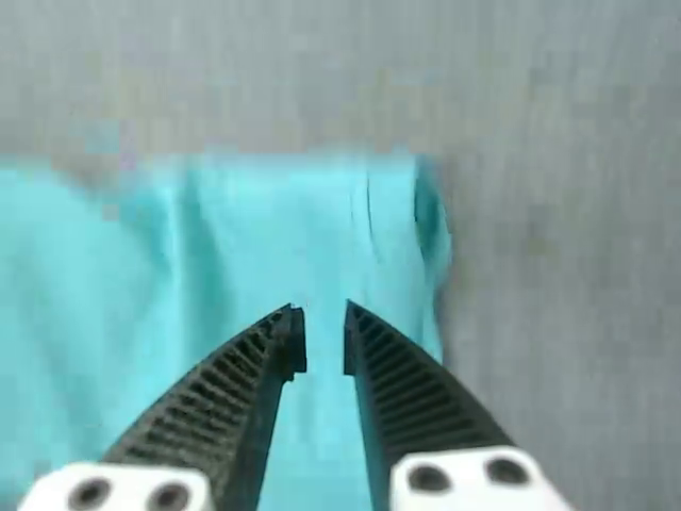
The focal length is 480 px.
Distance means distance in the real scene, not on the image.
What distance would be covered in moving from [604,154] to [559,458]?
0.439ft

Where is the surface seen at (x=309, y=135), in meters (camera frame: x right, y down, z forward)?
(-0.012, -0.055, 0.232)

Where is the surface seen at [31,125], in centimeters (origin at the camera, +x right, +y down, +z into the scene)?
(-15.8, -6.5, 25.2)

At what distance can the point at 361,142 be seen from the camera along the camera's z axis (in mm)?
229

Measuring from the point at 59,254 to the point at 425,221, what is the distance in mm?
184

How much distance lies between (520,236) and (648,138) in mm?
70

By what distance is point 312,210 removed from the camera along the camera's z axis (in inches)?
9.02

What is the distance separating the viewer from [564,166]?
0.22m

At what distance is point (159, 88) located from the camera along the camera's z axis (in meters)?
0.24

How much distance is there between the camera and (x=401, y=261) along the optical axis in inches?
8.74

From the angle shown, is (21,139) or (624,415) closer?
(624,415)

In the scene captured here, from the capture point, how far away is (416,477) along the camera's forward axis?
0.08 metres

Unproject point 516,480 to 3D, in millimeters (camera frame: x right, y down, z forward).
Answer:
(29, 37, 77)

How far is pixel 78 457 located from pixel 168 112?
0.17m

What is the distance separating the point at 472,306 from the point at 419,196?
0.06 m

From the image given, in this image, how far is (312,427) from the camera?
22.0 cm

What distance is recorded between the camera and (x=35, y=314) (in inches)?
9.63

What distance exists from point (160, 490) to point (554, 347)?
18.5cm

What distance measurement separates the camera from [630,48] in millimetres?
218
